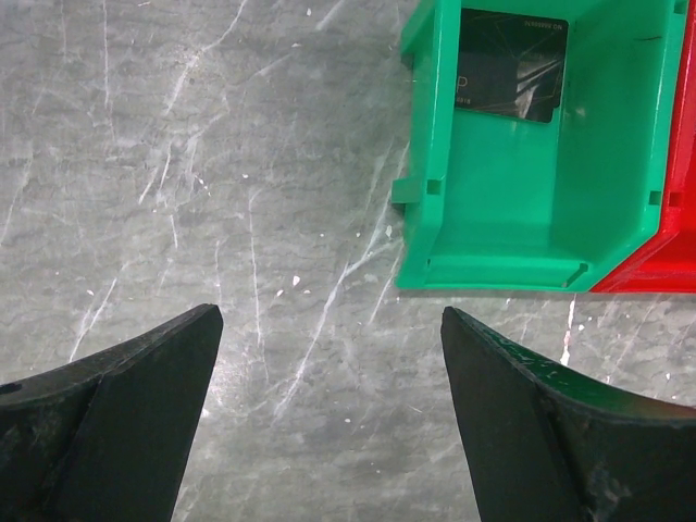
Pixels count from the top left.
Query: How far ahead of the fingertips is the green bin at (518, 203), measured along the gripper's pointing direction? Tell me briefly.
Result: 13.0 cm in the pointing direction.
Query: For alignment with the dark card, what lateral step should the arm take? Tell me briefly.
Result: Best guess: 9.9 cm right.
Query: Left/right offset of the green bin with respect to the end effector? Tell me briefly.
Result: Maybe 11.0 cm right.
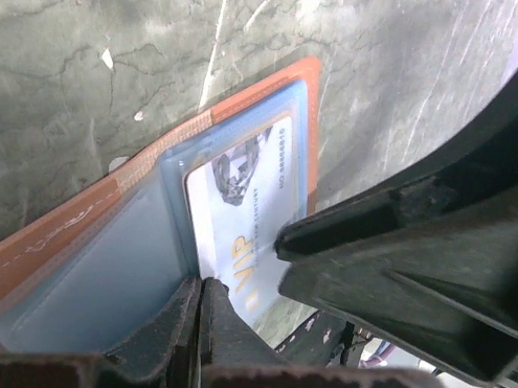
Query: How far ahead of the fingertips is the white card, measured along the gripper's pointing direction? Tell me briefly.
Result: 2.9 cm in the pointing direction.
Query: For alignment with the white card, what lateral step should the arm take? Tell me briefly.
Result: Best guess: 0.7 cm right.
